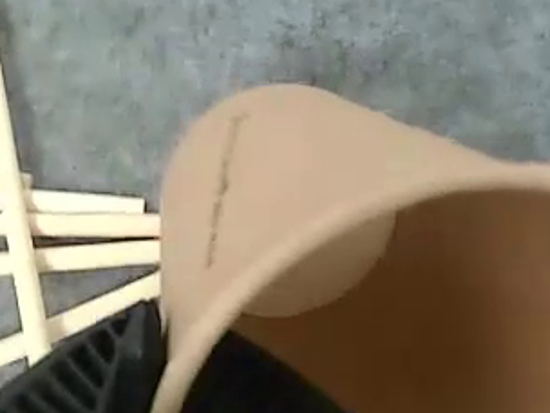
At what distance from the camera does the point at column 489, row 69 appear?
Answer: In this image, the depth of the point at column 489, row 69 is roughly 9.0 inches.
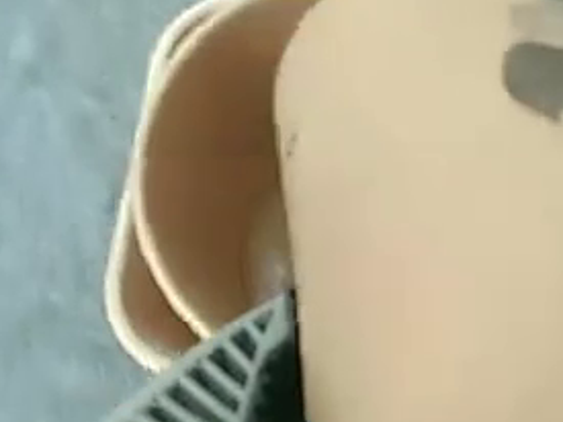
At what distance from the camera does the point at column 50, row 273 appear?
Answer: In this image, the depth of the point at column 50, row 273 is roughly 13.5 inches.
